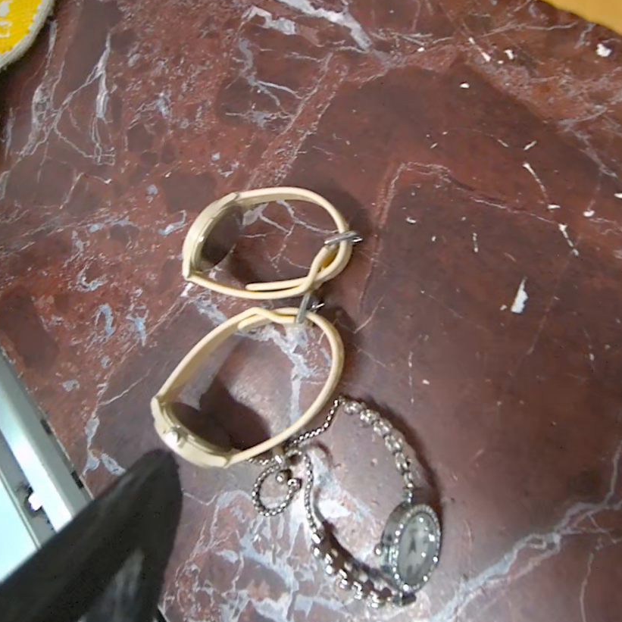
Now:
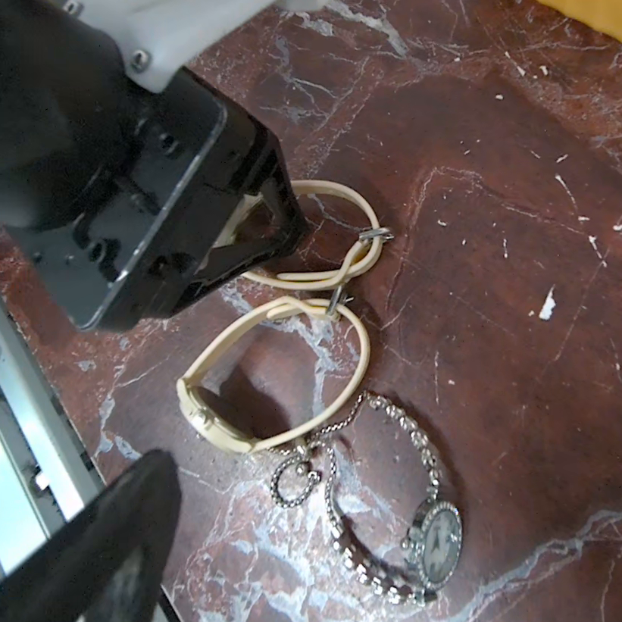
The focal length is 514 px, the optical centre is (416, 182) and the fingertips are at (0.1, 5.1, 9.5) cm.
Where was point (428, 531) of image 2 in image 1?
[403, 534]
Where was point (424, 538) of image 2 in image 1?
[399, 542]
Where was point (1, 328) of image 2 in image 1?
out of view
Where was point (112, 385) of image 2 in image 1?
[96, 403]
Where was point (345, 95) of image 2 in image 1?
[309, 94]
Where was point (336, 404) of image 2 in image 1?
[312, 411]
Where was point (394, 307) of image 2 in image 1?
[366, 310]
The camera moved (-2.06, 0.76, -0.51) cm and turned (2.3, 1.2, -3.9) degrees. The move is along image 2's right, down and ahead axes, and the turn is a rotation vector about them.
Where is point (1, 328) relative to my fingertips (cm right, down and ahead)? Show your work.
Match in image 1: out of view, so can't triangulate
Depth: about 25.8 cm
Right of the camera: about -20.9 cm
Down from the camera: about 6.9 cm
Offset = (right, down, depth) - fingertips = (-20.9, 6.9, 25.8) - (0.1, 5.1, 9.5) = (-21.0, 1.8, 16.3) cm
Between the fingers? no
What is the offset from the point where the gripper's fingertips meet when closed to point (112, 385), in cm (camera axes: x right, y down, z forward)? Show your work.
Match in image 1: (96, 403)
Lens distortion: small
With the camera's turn undone = (96, 403) rotated by (-2.3, -1.2, 3.9) degrees = (59, 408)
Disparity in x = 59 - 112 = -53 px
Pixels from centre = 59 - 416 = -357 px
Depth = (focal length * move right - pixels from centre * move ahead) / disparity = (514 * (-2.06) - (-357) * (-0.51)) / (-53) = (-1058.84 - 182.07) / (-53) = -1240.91 / (-53) = 23.4 cm
Right of the camera: about -13.9 cm
Down from the camera: about 8.6 cm
Offset = (right, down, depth) - fingertips = (-13.9, 8.6, 23.4) - (0.1, 5.1, 9.5) = (-14.0, 3.5, 13.9) cm
Between the fingers? no
